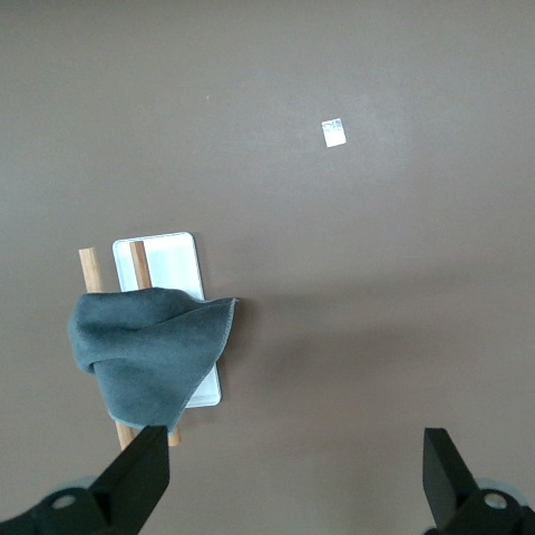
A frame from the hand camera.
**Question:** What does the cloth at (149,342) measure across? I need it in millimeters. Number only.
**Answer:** 143

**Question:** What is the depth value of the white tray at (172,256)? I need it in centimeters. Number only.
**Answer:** 55.8

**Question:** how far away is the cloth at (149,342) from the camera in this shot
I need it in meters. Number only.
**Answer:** 0.452

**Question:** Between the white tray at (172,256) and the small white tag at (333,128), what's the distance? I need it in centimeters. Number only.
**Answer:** 26.2

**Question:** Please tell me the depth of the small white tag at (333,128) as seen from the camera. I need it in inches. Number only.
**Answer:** 20.9

